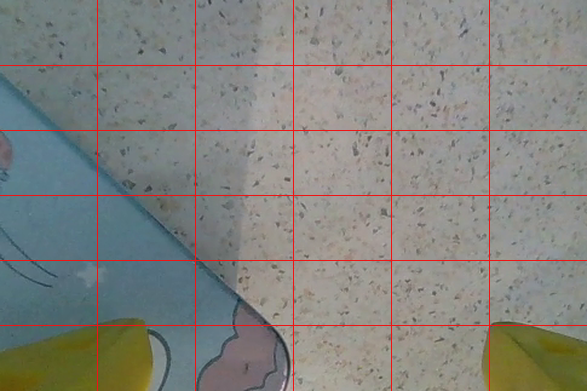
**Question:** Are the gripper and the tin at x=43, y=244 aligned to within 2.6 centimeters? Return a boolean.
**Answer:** False

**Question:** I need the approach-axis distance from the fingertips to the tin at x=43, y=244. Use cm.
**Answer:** 1.9 centimeters.

